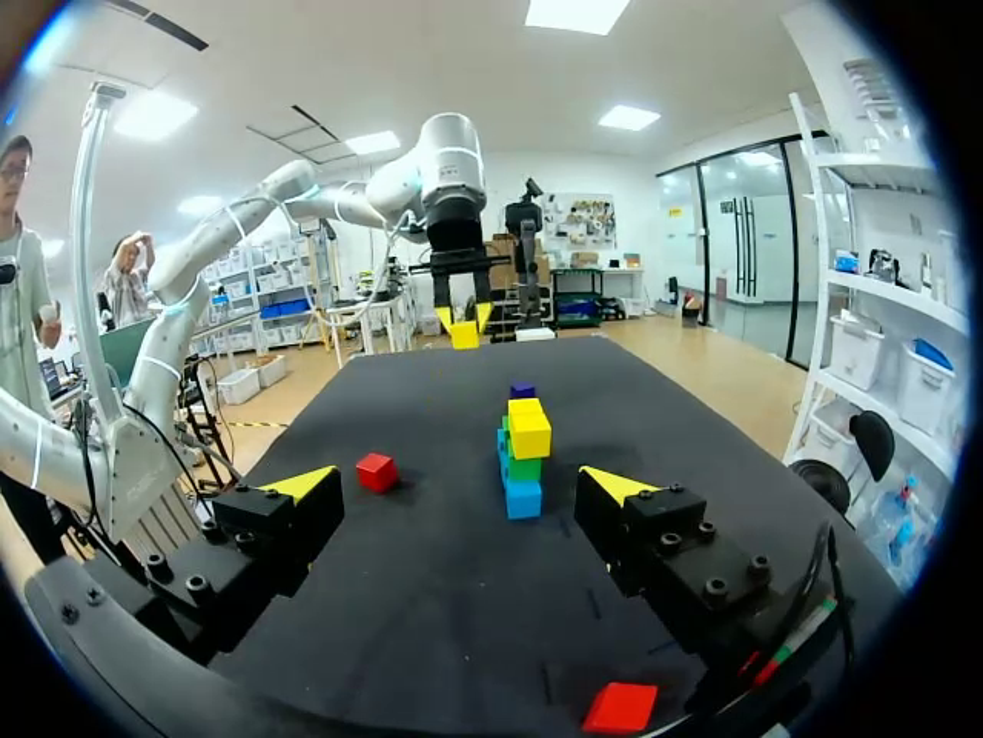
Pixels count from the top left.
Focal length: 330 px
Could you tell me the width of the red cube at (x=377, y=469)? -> Around 4.6 cm across.
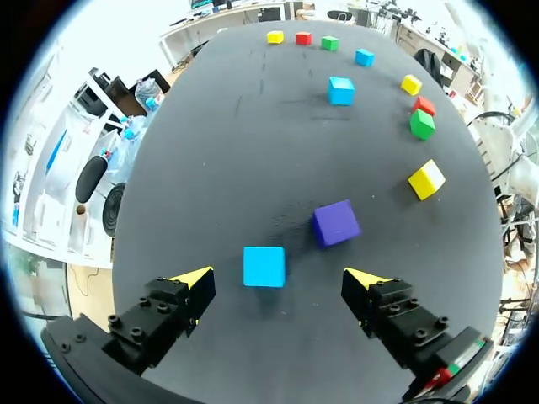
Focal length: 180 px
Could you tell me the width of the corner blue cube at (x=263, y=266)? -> Around 3.2 cm across.
